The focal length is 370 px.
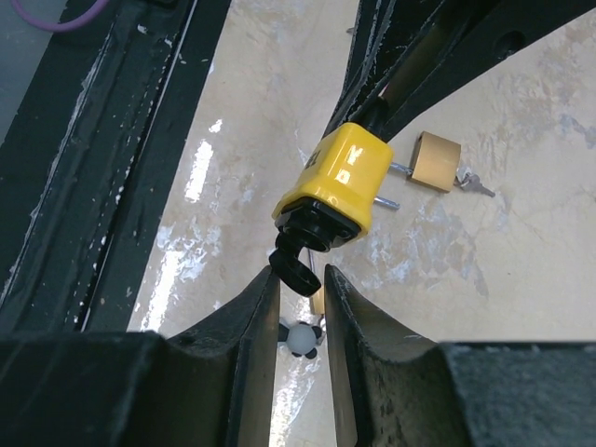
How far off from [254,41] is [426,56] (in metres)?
0.315

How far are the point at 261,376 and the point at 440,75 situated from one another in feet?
0.380

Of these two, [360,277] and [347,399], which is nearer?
[347,399]

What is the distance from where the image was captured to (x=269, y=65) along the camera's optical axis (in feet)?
1.284

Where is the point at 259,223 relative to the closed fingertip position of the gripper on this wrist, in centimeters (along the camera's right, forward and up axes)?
(-4.3, 20.7, 2.3)

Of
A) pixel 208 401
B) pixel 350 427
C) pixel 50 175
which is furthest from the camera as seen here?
pixel 50 175

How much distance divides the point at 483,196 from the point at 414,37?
0.321 meters

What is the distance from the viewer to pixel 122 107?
1.160ft

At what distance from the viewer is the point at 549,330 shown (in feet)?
1.254

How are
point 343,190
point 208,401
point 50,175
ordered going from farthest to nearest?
point 50,175, point 343,190, point 208,401

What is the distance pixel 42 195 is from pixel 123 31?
7.20 inches

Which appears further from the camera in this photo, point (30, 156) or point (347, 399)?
point (30, 156)

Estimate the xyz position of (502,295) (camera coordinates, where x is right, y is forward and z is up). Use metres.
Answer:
(0.207, 0.381, -0.070)

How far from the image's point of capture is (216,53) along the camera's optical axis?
385 millimetres

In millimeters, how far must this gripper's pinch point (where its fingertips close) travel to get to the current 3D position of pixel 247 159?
242

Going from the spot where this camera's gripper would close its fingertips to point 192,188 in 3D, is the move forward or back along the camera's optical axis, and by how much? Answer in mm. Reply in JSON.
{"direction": "forward", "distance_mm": 204}

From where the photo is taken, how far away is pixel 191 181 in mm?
355

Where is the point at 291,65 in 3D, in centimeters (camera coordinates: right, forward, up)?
(-1.5, 39.5, 17.7)

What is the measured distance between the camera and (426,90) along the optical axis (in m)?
0.135

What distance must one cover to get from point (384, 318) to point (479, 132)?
1.292 ft

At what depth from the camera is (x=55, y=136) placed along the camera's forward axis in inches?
13.17

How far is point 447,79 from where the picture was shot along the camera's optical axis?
0.131m

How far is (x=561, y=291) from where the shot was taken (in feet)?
1.290

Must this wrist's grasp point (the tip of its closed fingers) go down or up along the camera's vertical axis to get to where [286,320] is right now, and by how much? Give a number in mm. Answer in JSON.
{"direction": "down", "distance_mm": 68}

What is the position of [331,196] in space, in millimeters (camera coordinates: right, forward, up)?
(9, 119, 10)

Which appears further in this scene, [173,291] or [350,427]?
[173,291]

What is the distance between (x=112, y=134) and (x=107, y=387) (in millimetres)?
373
